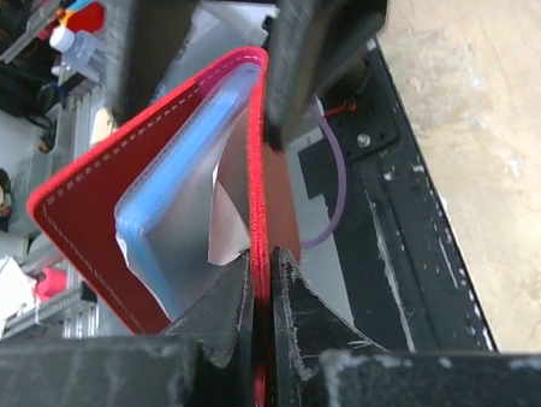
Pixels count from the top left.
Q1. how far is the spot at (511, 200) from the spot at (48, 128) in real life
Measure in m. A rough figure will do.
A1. 2.89 meters

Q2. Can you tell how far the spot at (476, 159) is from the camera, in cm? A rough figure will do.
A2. 43 centimeters

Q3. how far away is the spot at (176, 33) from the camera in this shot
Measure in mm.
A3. 158 millimeters

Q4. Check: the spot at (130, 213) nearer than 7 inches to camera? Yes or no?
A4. Yes

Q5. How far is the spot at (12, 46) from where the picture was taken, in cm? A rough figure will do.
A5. 141 centimeters

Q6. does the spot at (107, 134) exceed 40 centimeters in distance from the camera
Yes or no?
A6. Yes

